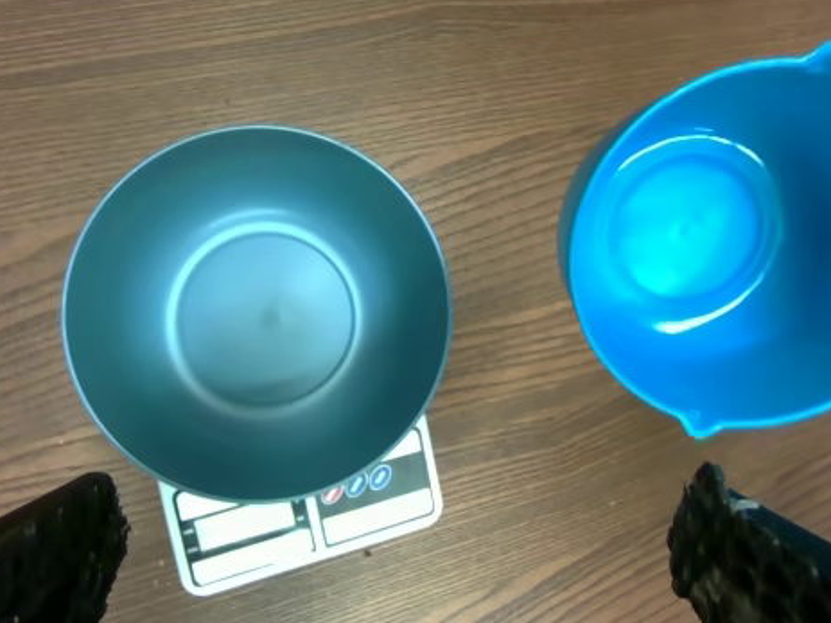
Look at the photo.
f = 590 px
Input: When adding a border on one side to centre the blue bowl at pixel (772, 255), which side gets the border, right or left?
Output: right
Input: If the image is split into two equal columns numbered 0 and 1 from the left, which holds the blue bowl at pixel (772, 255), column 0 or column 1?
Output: column 1
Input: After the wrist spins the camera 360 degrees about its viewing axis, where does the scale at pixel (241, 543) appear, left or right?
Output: left
